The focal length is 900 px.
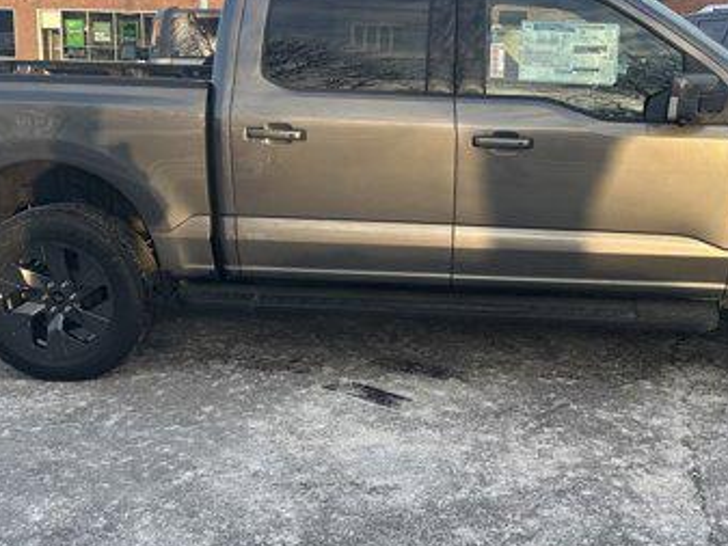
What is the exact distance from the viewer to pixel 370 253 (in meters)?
4.23

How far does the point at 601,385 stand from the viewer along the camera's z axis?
4.42m

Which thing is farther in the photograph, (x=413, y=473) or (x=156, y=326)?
(x=156, y=326)

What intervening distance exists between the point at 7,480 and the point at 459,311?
1999 mm

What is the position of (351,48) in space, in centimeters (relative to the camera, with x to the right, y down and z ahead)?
(-6, -105, 418)

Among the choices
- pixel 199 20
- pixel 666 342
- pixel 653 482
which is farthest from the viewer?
pixel 199 20

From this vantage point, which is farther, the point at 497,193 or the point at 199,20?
the point at 199,20

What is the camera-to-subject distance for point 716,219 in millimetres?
3991

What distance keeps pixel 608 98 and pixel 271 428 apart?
210 cm

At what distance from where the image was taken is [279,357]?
4.87 m

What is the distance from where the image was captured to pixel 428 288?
14.1 ft

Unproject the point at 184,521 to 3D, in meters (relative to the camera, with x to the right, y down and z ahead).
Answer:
(-0.62, 0.87, 3.27)

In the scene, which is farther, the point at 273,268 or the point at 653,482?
the point at 273,268

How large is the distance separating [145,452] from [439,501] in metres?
1.26

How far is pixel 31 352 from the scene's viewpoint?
4514 mm

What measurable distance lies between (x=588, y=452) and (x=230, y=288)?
73.3 inches

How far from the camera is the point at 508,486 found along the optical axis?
3.45m

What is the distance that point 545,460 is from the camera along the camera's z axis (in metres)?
3.65

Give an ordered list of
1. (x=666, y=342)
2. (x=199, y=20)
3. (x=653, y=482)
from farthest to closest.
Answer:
(x=199, y=20), (x=666, y=342), (x=653, y=482)

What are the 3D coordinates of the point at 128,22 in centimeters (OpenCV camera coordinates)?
(-1048, -1123, 4069)

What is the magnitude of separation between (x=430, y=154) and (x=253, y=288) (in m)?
1.10

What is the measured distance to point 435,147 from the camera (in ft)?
13.3

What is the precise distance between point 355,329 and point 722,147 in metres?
2.32
